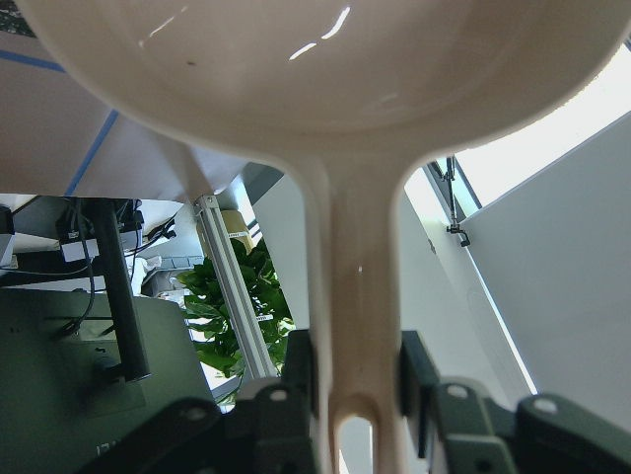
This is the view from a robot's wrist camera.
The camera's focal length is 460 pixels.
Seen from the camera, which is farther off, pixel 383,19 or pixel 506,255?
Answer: Pixel 506,255
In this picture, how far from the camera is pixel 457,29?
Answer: Around 194 millimeters
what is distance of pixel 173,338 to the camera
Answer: Around 912 millimeters
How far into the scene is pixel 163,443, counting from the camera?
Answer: Around 90 millimeters
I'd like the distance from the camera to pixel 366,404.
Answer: Around 140 millimeters
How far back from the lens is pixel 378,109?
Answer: Around 197 millimeters
